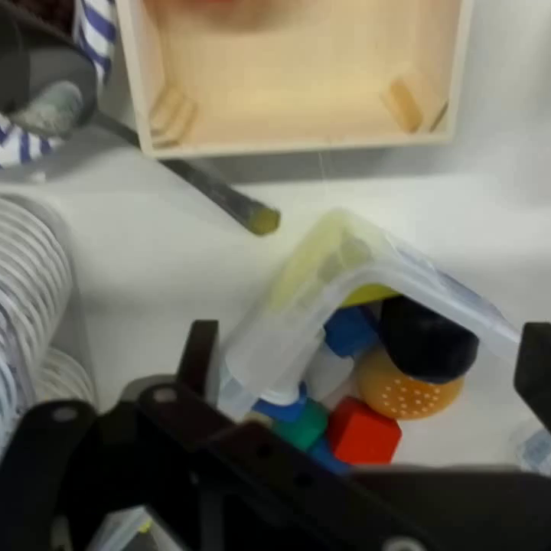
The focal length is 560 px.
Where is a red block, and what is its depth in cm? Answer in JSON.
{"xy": [363, 433], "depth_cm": 37.7}
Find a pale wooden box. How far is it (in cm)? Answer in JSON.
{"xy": [268, 75], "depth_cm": 27.5}
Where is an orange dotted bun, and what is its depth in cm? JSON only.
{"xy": [400, 396], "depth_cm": 36.1}
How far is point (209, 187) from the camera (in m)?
0.31
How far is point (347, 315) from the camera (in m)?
0.34
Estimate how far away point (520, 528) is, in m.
0.08
